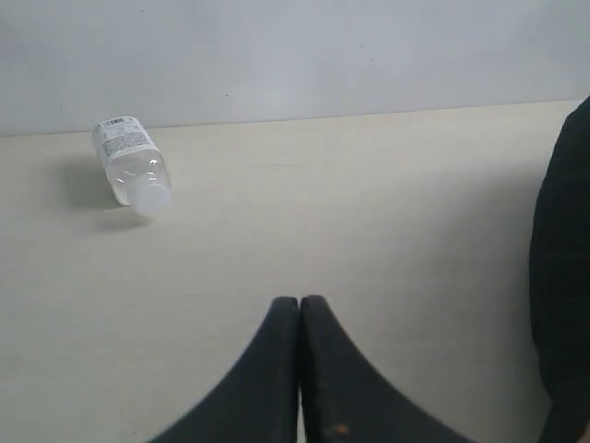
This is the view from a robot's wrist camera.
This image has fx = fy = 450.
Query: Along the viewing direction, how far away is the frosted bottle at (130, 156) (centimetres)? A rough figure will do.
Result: 44 cm
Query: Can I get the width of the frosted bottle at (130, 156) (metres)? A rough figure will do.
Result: 0.05 m
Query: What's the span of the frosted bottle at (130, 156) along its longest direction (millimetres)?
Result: 118 mm
